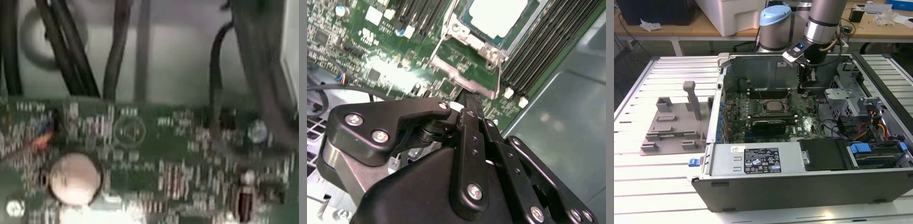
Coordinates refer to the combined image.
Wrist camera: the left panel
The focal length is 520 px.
### the coin battery @ (x=75, y=177) broader than 9 millimeters
Yes.

### How much distance separates the camera from the coin battery @ (x=75, y=177)? No need to be exact.
204 millimeters.

